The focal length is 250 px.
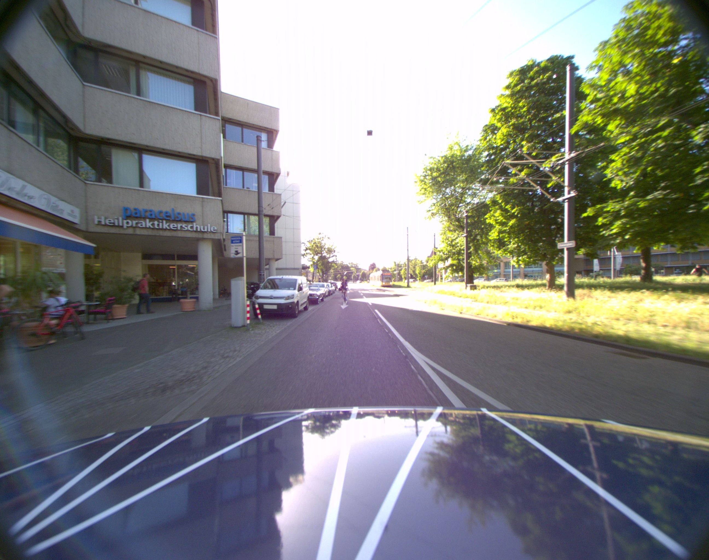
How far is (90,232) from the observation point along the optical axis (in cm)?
998

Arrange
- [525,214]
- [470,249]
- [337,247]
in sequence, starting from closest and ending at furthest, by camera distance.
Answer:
[525,214] → [470,249] → [337,247]

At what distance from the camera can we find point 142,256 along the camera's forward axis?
17210mm

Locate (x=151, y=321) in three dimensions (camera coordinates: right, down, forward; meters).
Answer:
(-8.07, 1.53, 9.83)

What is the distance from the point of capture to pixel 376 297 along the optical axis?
23147 mm

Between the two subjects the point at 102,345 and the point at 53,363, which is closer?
the point at 53,363

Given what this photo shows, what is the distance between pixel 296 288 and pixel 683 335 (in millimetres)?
12366

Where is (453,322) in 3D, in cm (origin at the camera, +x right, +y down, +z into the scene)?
(370, 151, 940)

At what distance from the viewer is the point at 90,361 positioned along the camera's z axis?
205 inches

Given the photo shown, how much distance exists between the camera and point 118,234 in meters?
10.4

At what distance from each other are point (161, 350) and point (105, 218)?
26.7ft

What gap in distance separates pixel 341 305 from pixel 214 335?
9.67 meters

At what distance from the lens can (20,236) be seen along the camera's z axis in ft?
17.8

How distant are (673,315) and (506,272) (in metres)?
80.4

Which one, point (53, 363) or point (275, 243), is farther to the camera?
point (275, 243)

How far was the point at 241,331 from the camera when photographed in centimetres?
781

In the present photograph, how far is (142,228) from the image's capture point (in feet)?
35.1

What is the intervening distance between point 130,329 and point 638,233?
63.6ft

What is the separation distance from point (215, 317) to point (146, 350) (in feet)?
16.1

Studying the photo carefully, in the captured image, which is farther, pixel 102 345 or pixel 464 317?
pixel 464 317

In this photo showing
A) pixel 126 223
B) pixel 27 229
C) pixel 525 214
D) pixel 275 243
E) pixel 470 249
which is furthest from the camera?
pixel 470 249

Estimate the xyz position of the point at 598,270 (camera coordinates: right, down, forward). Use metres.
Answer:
(59.53, -2.92, 61.02)

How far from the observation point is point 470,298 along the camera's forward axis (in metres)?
18.8
